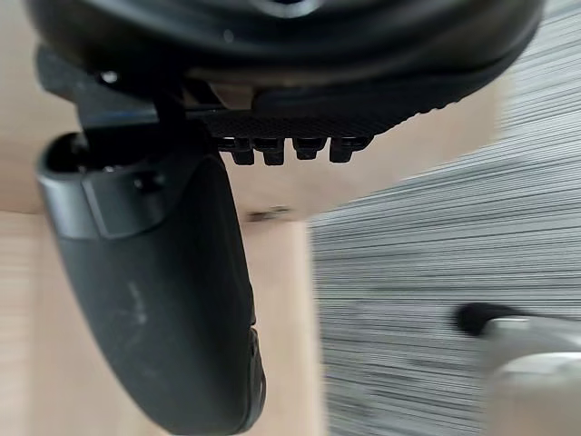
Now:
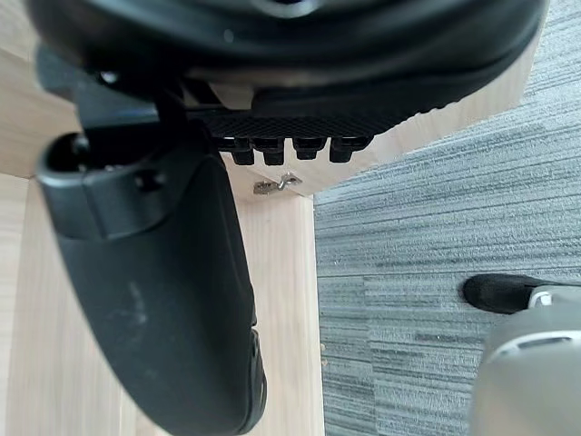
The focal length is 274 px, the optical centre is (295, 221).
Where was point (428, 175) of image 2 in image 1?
[418, 203]
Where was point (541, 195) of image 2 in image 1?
[528, 227]
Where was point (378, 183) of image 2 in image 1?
[370, 208]
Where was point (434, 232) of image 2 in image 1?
[426, 260]
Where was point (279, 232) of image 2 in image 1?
[276, 257]
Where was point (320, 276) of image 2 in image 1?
[316, 298]
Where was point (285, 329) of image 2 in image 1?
[283, 351]
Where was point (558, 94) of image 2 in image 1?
[545, 126]
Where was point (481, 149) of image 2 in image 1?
[469, 179]
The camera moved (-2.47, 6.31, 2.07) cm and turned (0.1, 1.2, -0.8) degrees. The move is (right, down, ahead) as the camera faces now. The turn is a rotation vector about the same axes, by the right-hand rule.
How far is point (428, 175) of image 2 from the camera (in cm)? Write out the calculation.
Match in image 1: (418, 203)
Lens distortion: small
With the camera's turn undone = (418, 203) rotated by (-0.1, -1.2, 0.8) degrees = (411, 205)
Parallax in y = 205 - 175 = 30 px
Pixels from centre = 205 - 221 = -16 px
Depth = (focal length · move down - pixels from centre · move ahead) / parallax = (274 · 6.31 - (-16) · 2.07) / 30 = (1728.94 - (-33.12)) / 30 = 1762.06 / 30 = 58.7 cm
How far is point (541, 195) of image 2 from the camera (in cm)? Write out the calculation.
Match in image 1: (528, 227)
Lens distortion: small
With the camera's turn undone = (528, 227) rotated by (-0.1, -1.2, 0.8) degrees = (518, 231)
Parallax in y = 231 - 195 = 36 px
Pixels from centre = 231 - 221 = 10 px
Depth = (focal length · move down - pixels from centre · move ahead) / parallax = (274 · 6.31 - 10 · 2.07) / 36 = (1728.94 - 20.7) / 36 = 1708.24 / 36 = 47.5 cm
